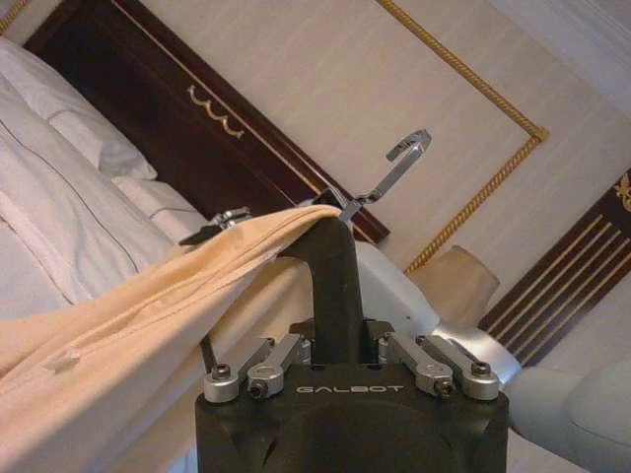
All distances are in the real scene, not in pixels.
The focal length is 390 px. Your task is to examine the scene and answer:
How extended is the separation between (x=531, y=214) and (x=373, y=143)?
2.590ft

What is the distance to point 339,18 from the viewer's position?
183.8 centimetres

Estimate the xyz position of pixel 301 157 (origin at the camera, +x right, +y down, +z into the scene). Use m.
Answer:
(-0.075, -0.390, 1.786)

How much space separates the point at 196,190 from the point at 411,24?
50.00 inches

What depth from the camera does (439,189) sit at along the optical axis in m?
1.783

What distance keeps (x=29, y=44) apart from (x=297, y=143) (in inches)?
56.08

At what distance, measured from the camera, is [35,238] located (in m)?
0.747

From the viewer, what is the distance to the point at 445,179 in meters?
1.780

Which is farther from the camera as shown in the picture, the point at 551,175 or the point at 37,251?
the point at 551,175

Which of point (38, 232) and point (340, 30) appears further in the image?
point (340, 30)

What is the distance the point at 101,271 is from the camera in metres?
0.795

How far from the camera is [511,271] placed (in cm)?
176.0

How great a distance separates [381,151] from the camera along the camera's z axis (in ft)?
5.944

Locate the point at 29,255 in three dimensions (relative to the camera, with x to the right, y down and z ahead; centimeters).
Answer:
(-54.5, 2.6, 72.6)

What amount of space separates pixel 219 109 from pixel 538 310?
1760mm

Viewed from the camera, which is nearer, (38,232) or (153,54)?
(38,232)

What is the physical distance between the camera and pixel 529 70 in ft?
5.732

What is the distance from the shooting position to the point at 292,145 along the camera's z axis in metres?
1.794

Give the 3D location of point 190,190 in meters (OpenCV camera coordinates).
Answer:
(-0.600, -0.243, 1.835)

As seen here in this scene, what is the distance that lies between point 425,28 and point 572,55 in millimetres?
660

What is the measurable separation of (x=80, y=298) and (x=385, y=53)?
1666mm
